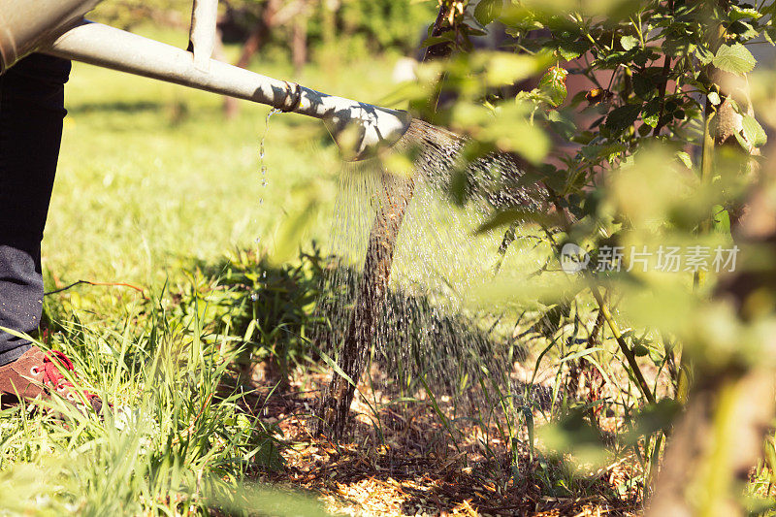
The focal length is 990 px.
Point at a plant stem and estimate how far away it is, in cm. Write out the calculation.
Location: (623, 345)
Endpoints: (592, 285), (653, 403)
Span in the image = sqrt((653 - 592)^2 + (403 - 285)^2) = 133 px
Physical span ≈ 17.7 cm
Depth = focal length * physical span / span in the image = 990 * 17.7 / 133 = 131.8 cm
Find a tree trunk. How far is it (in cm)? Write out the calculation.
Location: (367, 306)
Endpoints: (330, 436), (402, 179)
Span in the image = sqrt((402 - 330)^2 + (436 - 179)^2) = 267 px
Physical span ≈ 42.1 cm
Depth = focal length * physical span / span in the image = 990 * 42.1 / 267 = 156.1 cm
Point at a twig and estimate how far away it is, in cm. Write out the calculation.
Location: (98, 283)
Endpoints: (44, 293), (141, 287)
Span in the image = sqrt((141 - 44)^2 + (293 - 287)^2) = 97 px
Physical span ≈ 17.5 cm
Depth = focal length * physical span / span in the image = 990 * 17.5 / 97 = 178.6 cm
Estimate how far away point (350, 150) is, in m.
1.279
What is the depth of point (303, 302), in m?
1.947
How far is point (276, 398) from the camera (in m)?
1.793
